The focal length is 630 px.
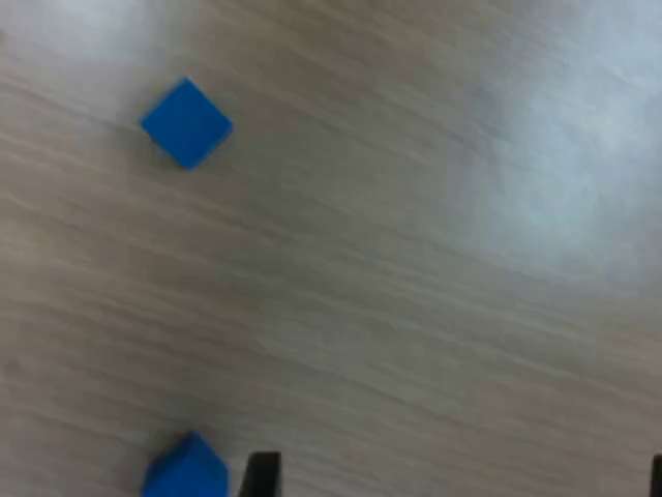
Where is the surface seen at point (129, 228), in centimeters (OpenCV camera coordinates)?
(-8.4, -0.9, 26.6)

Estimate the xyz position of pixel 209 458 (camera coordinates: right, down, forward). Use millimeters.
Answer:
(-52, 89, 273)

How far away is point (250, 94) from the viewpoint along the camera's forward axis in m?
0.27

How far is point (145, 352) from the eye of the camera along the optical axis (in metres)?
0.27

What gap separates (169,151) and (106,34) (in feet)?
0.19

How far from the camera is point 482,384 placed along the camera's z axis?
0.30 meters

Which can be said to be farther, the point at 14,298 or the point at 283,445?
the point at 283,445

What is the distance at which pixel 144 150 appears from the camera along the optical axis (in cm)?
26.3

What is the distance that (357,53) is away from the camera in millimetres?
272

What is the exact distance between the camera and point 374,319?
288 mm

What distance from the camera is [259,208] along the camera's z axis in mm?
273

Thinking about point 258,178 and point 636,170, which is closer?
point 258,178

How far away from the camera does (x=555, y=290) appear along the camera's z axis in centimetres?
30.1

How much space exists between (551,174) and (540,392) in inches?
4.12

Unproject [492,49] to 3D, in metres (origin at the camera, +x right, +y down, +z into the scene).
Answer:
(0.072, -0.089, 0.282)

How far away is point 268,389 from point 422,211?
106 millimetres

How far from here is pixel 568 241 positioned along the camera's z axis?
299 mm

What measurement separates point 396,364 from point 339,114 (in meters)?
0.12

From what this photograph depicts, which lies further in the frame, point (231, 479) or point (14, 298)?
point (231, 479)

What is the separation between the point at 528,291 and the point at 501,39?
11.5 cm

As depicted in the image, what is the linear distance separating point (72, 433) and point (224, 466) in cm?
6.6
